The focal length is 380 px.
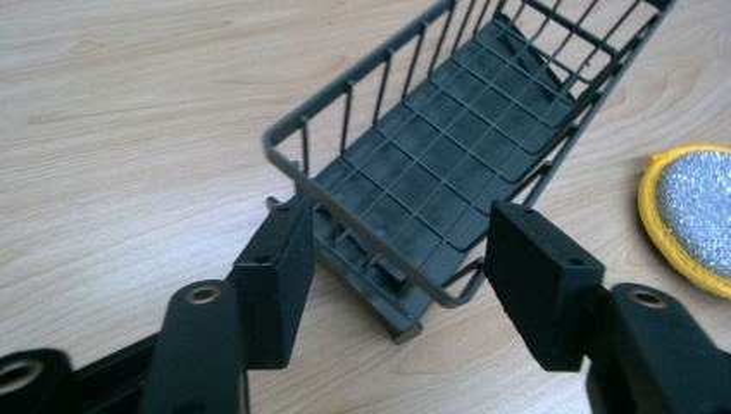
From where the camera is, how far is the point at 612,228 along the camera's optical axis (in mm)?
261

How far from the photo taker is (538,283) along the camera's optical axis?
0.260 ft

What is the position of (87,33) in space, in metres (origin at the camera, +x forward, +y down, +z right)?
(0.273, -0.128, -0.205)

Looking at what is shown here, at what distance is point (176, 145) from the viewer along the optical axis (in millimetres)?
244

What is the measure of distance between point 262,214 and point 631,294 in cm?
20.0

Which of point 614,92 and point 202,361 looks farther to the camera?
point 614,92

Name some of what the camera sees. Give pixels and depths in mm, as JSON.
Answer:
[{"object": "basket", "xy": [447, 156], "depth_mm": 260}]

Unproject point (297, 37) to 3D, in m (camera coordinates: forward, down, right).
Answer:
(0.300, -0.137, -0.055)

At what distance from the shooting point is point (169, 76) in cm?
26.7

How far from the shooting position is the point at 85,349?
0.625ft

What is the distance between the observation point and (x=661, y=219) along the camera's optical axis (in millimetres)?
251

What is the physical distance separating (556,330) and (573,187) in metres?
0.23

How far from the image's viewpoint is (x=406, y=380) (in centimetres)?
20.3

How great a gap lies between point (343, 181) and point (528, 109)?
0.508 ft

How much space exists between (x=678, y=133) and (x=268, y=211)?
1.109ft

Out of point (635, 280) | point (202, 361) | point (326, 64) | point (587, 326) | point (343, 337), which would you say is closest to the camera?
point (202, 361)

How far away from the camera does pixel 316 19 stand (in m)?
0.31

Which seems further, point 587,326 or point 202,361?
point 587,326
